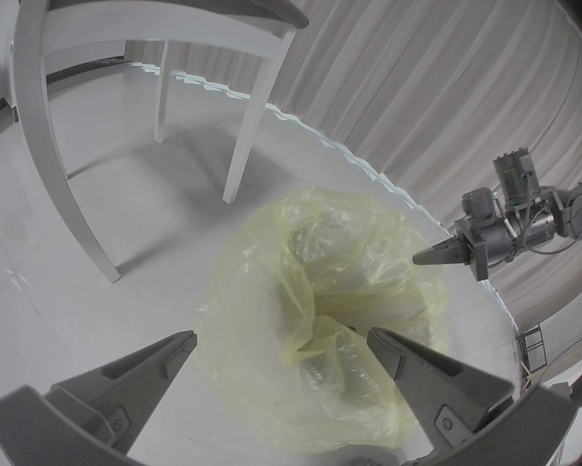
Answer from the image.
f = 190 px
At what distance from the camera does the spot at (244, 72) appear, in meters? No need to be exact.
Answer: 1.06 m
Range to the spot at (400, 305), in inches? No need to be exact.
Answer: 8 in
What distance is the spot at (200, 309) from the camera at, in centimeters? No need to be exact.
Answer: 30 cm
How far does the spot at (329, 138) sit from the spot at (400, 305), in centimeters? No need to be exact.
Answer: 126 cm
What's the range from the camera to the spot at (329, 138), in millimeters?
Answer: 1217 mm
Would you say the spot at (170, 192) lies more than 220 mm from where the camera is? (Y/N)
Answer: Y
